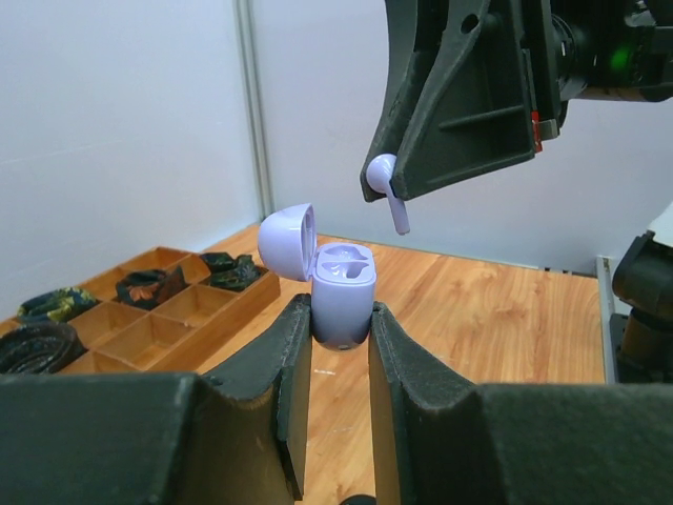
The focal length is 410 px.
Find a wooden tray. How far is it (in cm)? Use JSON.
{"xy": [176, 331], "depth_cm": 52.2}
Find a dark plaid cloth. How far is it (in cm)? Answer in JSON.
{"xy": [59, 305], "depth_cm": 54.9}
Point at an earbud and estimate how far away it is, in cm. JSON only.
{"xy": [380, 170], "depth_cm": 16.4}
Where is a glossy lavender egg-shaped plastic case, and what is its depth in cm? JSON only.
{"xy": [340, 268], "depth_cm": 13.4}
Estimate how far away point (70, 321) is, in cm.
52.0
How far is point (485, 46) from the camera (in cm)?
18.4
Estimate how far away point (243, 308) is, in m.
0.573
